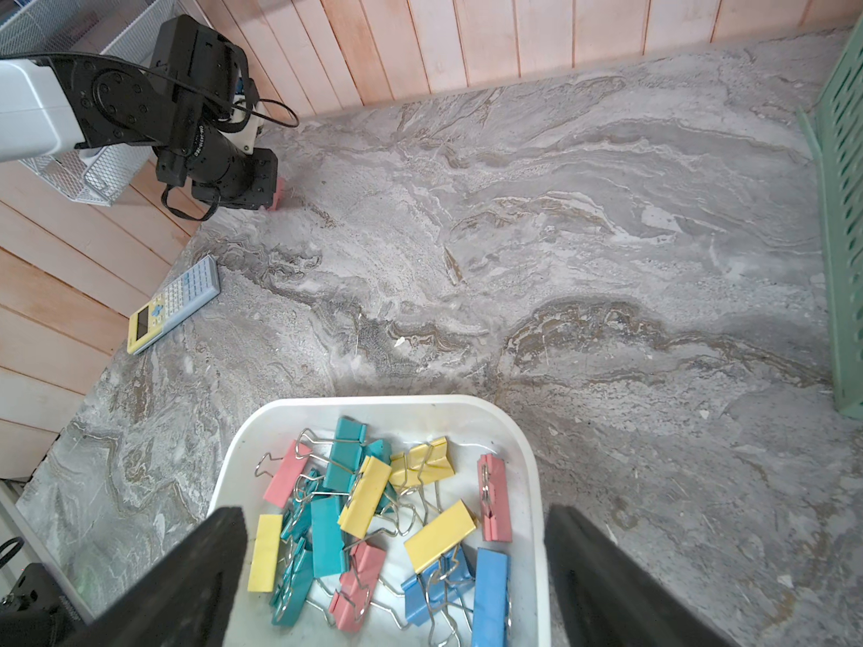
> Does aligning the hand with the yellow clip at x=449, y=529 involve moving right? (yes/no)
Yes.
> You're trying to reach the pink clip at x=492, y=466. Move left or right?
right
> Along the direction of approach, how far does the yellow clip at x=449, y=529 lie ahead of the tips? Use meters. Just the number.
0.101
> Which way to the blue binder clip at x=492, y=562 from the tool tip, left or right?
right
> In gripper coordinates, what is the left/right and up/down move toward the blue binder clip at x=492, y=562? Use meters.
right: 0.060 and down: 0.149
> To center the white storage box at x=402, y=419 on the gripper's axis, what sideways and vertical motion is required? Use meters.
right: 0.002 and down: 0.104
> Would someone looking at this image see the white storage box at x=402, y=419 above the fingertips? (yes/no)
Yes.
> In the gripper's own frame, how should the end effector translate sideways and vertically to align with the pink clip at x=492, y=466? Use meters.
right: 0.068 and down: 0.123
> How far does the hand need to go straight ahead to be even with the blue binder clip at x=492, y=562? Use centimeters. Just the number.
8.2
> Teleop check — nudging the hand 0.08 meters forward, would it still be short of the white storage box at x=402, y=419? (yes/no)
Yes.
